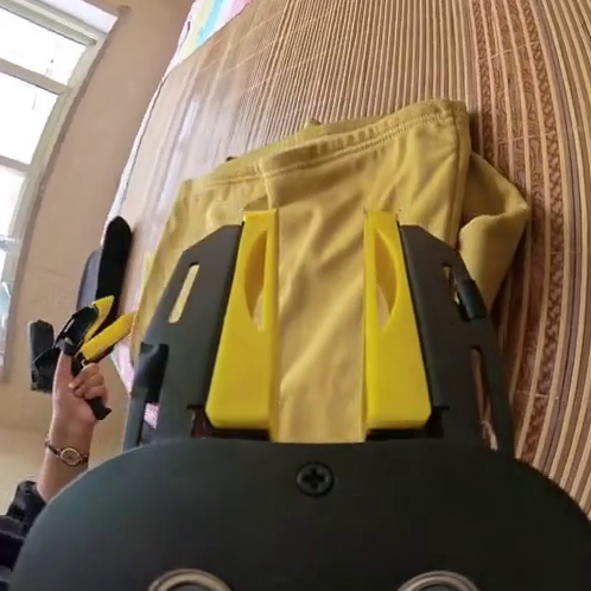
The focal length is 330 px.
The distance between the lens and pixel column 50, row 189 is 121.4 cm.
Depth comparison of pixel column 434, row 62 and pixel column 256, row 101: the farther is pixel column 256, row 101.
The 3D distance between pixel column 48, row 205 and pixel column 50, row 189 comes to 7.5 cm.
Compared with pixel column 561, row 311, pixel column 48, row 205 is farther from the lens by 106.0 cm.
Of pixel column 303, row 81 and pixel column 80, row 221, the one in front from the camera's view is pixel column 303, row 81.
Measured in 3D, the distance from pixel column 256, row 101 to pixel column 80, row 221 is 128.3 cm.
The direct distance between pixel column 303, row 81 and pixel column 434, row 62 works out to 19.4 cm.
